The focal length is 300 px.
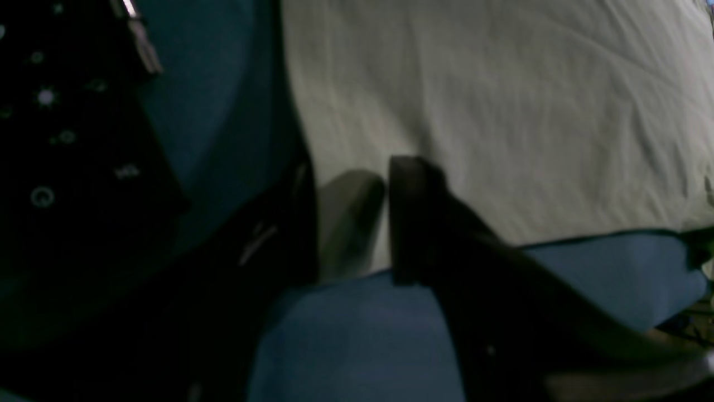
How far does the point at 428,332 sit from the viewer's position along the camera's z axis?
0.133 metres

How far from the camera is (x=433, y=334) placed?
134 mm

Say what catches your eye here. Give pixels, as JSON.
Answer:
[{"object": "fabric", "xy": [502, 111]}]
